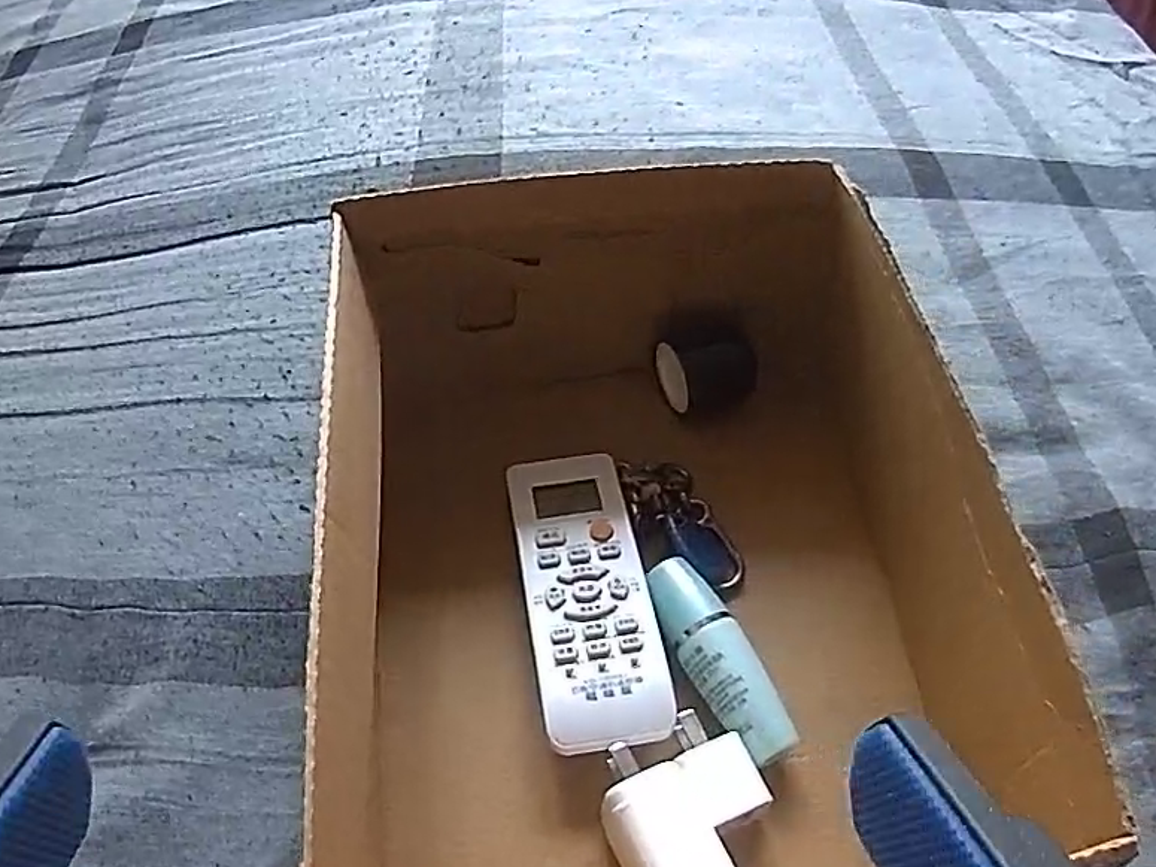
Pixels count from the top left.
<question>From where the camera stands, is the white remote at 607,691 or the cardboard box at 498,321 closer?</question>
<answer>white remote</answer>
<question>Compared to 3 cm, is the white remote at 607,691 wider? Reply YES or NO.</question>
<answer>YES</answer>
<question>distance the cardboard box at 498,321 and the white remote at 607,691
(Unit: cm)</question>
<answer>18.1</answer>
